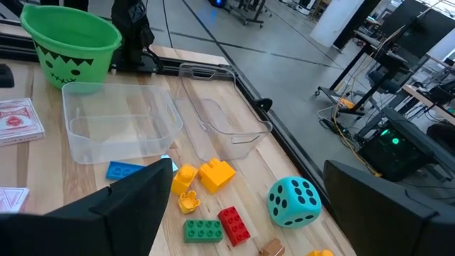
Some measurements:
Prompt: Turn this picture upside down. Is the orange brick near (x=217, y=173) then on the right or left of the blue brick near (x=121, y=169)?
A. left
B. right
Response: A.

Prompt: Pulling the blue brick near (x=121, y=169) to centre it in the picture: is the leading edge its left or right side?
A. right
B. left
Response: A.

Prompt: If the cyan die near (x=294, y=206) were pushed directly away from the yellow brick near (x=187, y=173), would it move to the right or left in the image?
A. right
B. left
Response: A.

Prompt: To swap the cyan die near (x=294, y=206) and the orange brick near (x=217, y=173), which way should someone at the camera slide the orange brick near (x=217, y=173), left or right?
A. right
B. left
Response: A.

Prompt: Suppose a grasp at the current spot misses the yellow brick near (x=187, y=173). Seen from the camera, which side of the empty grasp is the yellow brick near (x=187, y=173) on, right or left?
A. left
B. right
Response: A.

